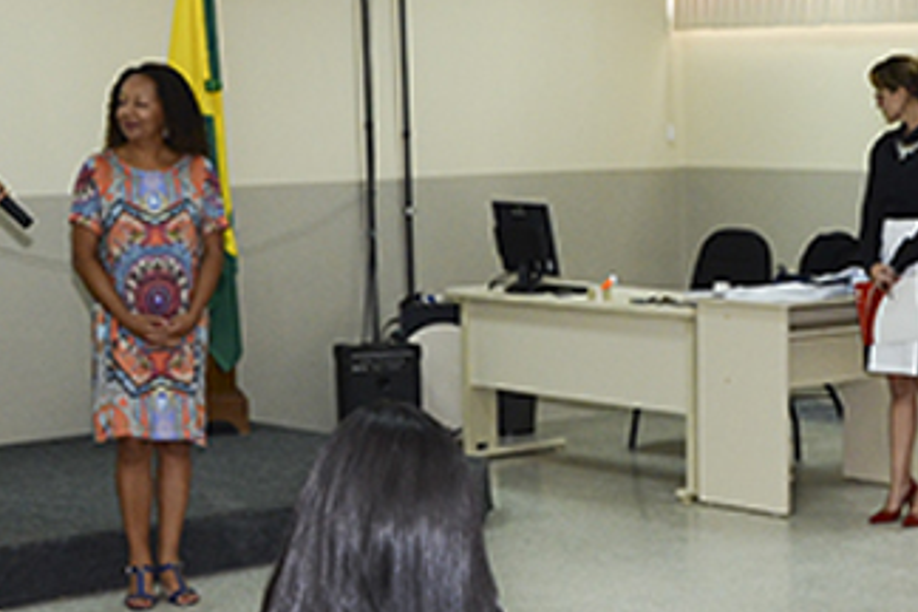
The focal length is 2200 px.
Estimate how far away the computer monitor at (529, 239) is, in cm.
860.9
